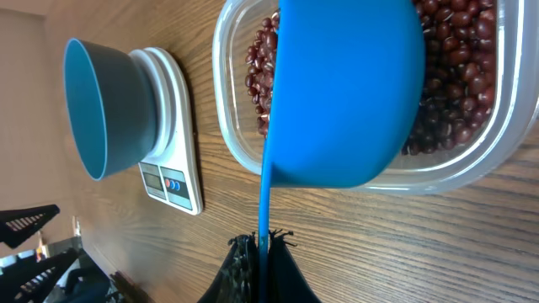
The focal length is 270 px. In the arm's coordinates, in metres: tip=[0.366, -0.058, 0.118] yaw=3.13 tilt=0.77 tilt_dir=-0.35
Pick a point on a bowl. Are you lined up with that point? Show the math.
Bowl: pixel (424, 173)
Going straight down, the gripper lands at: (392, 175)
Offset right in the picture ~ 0.033 m
Offset up in the picture ~ 0.022 m
Picture right, in the arm's axes = (cos(yaw), sin(yaw)) = (cos(3.13), sin(3.13)) = (-1.000, 0.012)
Picture up, in the arm's axes = (-sin(yaw), cos(yaw)) = (-0.012, -1.000)
Move = offset right * picture right + offset up * picture up = 0.033 * (-1.000, 0.012) + 0.022 * (-0.012, -1.000) = (-0.033, -0.022) m
Target = tip + move = (0.366, -0.058) + (-0.033, -0.022) = (0.333, -0.080) m
Length of the move = sqrt((-0.033)**2 + (-0.022)**2) = 0.040 m
Lined up (within 0.02 m)? 0.040 >= 0.02, so no
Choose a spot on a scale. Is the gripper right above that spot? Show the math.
Scale: pixel (169, 172)
Going straight down, the gripper lands at: (392, 175)
Offset right in the picture ~ -0.283 m
Offset up in the picture ~ -0.051 m
Picture right, in the arm's axes = (cos(yaw), sin(yaw)) = (cos(3.13), sin(3.13)) = (-1.000, 0.012)
Picture up, in the arm's axes = (-sin(yaw), cos(yaw)) = (-0.012, -1.000)
Move = offset right * picture right + offset up * picture up = -0.283 * (-1.000, 0.012) + (-0.051) * (-0.012, -1.000) = (0.284, 0.048) m
Target = tip + move = (0.366, -0.058) + (0.284, 0.048) = (0.650, -0.010) m
Length of the move = sqrt(0.284**2 + 0.048**2) = 0.288 m
Lined up (within 0.02 m)? 0.288 >= 0.02, so no
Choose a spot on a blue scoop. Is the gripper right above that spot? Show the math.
Blue scoop: pixel (350, 66)
Going straight down, the gripper lands at: (392, 175)
Offset right in the picture ~ 0.015 m, ignoring height (the point only appears left of the landing spot because of the viewpoint)
Offset up in the picture ~ 0.062 m
Picture right, in the arm's axes = (cos(yaw), sin(yaw)) = (cos(3.13), sin(3.13)) = (-1.000, 0.012)
Picture up, in the arm's axes = (-sin(yaw), cos(yaw)) = (-0.012, -1.000)
Move = offset right * picture right + offset up * picture up = 0.015 * (-1.000, 0.012) + 0.062 * (-0.012, -1.000) = (-0.016, -0.062) m
Target = tip + move = (0.366, -0.058) + (-0.016, -0.062) = (0.350, -0.120) m
Length of the move = sqrt((-0.016)**2 + (-0.062)**2) = 0.064 m
Lined up (within 0.02 m)? 0.064 >= 0.02, so no
